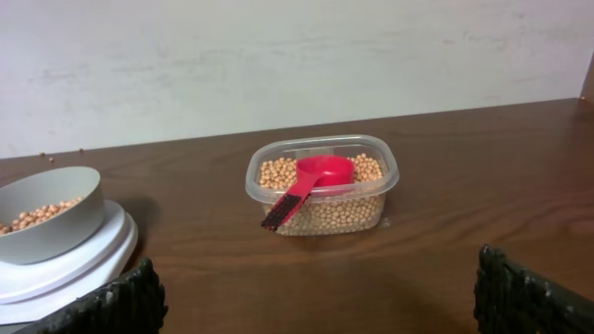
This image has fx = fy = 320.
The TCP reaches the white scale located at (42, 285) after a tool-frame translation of 0.237 m left, 0.133 m down and 0.138 m forward.
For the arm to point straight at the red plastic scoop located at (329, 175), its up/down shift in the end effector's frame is 0.064 m down.
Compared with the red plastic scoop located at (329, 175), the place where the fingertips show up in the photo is lower.
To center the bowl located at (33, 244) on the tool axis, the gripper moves 0.247 m left and 0.101 m down.
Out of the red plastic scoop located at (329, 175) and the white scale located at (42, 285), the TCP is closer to the red plastic scoop.
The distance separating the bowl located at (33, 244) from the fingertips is 0.309 m.
